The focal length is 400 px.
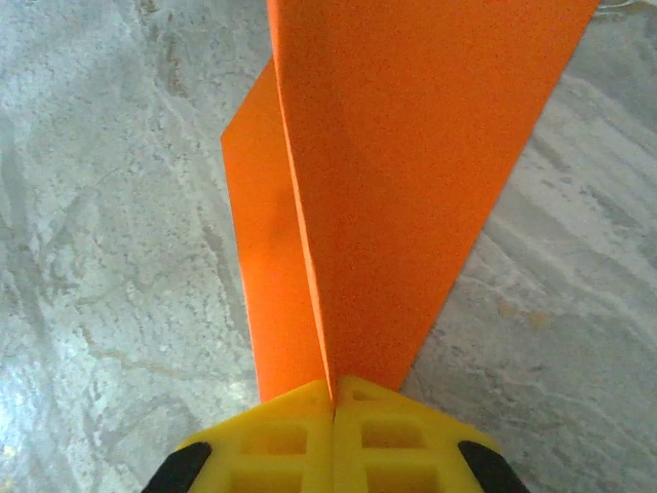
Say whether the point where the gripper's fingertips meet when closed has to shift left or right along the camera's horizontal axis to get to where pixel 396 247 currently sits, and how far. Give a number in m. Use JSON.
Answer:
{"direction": "right", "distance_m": 0.017}

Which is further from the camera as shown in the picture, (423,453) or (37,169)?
(37,169)

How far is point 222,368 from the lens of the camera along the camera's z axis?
12.3 centimetres

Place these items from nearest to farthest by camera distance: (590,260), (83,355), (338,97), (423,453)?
(423,453), (590,260), (338,97), (83,355)

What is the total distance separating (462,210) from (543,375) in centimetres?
4.5

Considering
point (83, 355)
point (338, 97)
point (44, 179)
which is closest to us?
point (338, 97)

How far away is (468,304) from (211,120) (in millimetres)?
112

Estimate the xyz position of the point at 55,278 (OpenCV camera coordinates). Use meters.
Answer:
(-0.109, 0.013, 0.158)

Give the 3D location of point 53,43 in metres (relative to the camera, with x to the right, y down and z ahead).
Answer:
(-0.140, -0.103, 0.202)

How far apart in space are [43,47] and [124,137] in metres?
0.093

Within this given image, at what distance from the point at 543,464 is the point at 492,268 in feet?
0.151

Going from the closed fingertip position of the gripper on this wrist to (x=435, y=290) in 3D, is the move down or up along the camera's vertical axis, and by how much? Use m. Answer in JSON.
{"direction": "up", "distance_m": 0.024}

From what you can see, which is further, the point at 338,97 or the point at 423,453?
the point at 338,97

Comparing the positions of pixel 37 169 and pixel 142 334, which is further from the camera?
pixel 37 169

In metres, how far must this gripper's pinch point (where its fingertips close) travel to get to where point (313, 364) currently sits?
0.020

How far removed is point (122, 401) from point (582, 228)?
0.483ft

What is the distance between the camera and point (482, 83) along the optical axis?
0.112 meters

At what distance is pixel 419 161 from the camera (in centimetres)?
11.3

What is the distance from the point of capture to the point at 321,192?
11.9 cm

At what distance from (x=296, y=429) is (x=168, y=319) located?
80mm

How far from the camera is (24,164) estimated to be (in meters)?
0.184

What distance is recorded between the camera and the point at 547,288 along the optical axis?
0.098 metres

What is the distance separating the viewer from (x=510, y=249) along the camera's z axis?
0.338ft

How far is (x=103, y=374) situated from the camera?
138 mm

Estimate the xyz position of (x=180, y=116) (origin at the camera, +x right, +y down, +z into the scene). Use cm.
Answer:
(-5.9, -5.1, 15.7)

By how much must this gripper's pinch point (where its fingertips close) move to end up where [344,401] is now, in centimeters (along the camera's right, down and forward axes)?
(0.2, -0.5, -1.5)

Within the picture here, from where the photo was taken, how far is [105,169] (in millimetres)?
164
